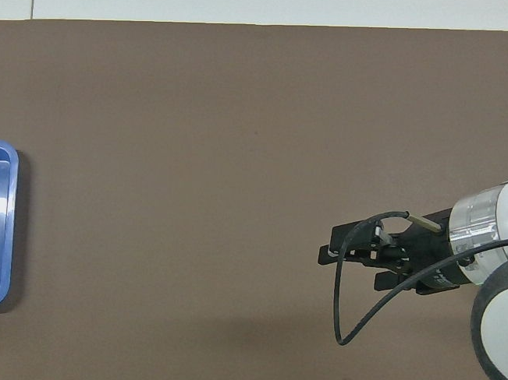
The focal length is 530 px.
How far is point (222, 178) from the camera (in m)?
0.894
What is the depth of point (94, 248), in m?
0.875
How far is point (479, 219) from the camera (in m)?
0.451
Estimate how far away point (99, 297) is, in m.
0.860
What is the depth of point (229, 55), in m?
0.930
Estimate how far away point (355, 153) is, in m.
0.901
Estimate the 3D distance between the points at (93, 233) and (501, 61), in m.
0.759
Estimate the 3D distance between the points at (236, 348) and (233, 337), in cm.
1.8
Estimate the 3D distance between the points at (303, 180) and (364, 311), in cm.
23.7
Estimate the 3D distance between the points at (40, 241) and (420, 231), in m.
0.625
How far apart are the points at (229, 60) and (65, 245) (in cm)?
42.1
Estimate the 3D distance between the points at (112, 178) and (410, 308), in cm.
53.6
